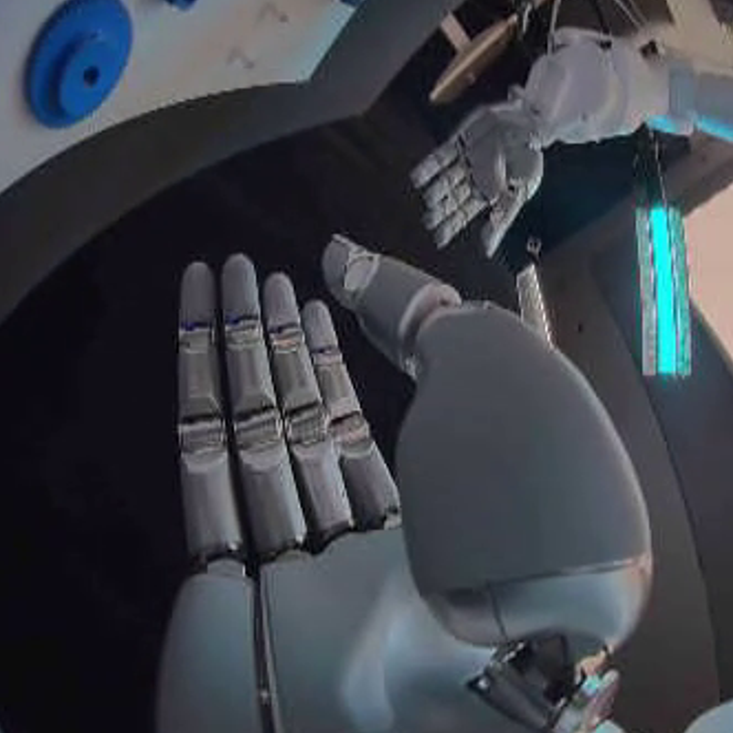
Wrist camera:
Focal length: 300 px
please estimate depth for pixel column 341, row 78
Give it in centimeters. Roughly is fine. 39 cm
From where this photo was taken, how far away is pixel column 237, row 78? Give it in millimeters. 209 mm
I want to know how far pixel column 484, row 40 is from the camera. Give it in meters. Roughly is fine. 1.05 m
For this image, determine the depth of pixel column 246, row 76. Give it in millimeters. 217 mm
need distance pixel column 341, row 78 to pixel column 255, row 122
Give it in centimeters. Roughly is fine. 18 cm
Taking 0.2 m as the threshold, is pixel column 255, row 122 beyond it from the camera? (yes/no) Yes
